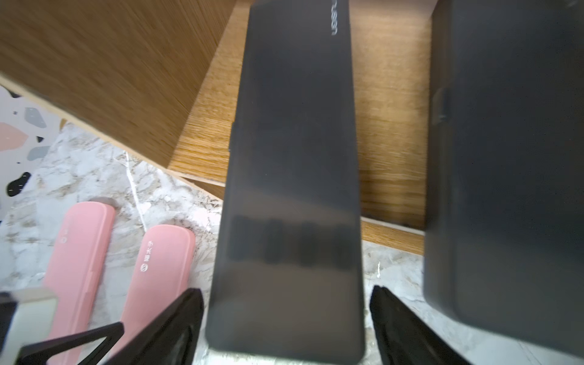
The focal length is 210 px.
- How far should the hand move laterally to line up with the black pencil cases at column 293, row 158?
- 0.2 centimeters right
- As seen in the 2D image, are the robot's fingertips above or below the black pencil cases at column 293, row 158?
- below
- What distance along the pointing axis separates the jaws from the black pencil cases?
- about 3.7 centimeters
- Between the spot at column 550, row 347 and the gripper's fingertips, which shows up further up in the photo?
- the gripper's fingertips
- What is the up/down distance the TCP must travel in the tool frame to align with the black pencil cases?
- 5.1 centimeters up
